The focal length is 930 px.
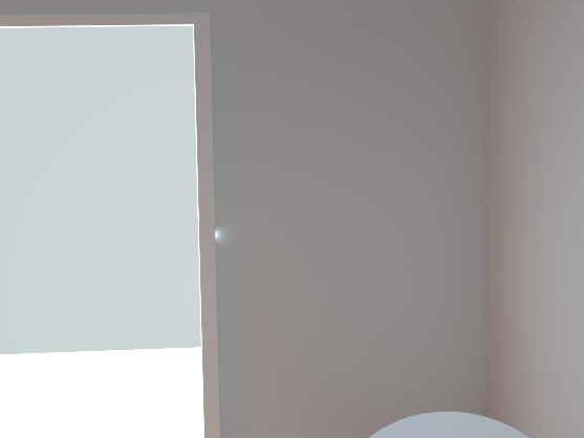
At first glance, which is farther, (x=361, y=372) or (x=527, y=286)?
(x=361, y=372)

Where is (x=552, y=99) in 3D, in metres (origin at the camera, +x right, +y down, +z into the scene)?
(0.89, -0.41, 3.34)

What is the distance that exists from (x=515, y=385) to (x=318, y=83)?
4.64 ft

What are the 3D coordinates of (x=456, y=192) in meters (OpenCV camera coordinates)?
(0.67, -0.11, 3.92)

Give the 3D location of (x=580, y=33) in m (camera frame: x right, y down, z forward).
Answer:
(0.92, -0.59, 3.15)

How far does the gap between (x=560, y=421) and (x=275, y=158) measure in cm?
146

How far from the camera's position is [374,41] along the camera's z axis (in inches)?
152

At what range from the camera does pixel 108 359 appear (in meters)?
15.4

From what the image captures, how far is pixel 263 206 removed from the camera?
12.4ft

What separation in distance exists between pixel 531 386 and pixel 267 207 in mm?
1210

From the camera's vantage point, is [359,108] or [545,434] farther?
[359,108]

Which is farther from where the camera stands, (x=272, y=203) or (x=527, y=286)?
(x=272, y=203)

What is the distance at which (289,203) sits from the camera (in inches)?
149

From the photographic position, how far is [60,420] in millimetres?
10659

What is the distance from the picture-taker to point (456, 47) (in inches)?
154

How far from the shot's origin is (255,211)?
377cm

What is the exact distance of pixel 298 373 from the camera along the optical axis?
12.5ft

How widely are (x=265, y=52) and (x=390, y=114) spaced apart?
0.57 m

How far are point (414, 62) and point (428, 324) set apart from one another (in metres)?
1.07

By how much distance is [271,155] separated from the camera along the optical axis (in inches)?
149

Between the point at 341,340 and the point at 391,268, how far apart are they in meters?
0.36
